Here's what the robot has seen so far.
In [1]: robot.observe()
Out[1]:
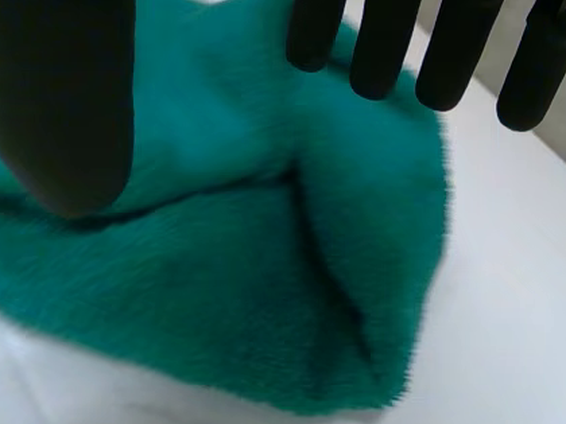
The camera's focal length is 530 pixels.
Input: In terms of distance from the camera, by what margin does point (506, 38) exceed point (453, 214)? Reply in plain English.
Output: Point (506, 38) is farther by 21.5cm.
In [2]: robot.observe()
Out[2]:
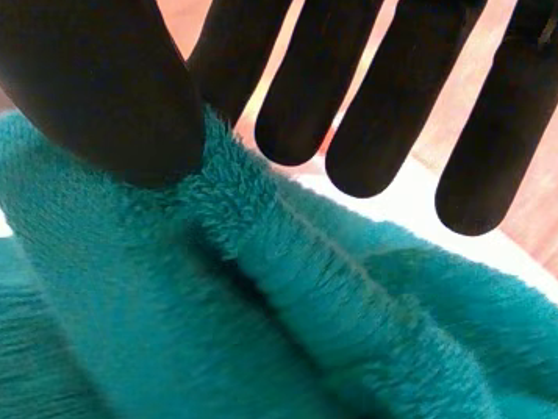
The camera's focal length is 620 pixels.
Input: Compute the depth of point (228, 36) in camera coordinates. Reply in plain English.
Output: Its depth is about 13.3cm.
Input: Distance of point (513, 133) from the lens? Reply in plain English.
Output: Roughly 12.4cm from the viewpoint.
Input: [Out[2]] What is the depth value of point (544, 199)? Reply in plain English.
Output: Maybe 58.3cm.
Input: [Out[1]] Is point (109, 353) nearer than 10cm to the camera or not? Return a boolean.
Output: false
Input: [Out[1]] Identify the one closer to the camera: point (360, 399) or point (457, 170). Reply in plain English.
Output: Looks like point (360, 399).
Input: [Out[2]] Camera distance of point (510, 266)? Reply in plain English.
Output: 52.8cm, roughly.
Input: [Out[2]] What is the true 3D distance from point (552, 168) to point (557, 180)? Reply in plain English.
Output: About 1.3cm apart.
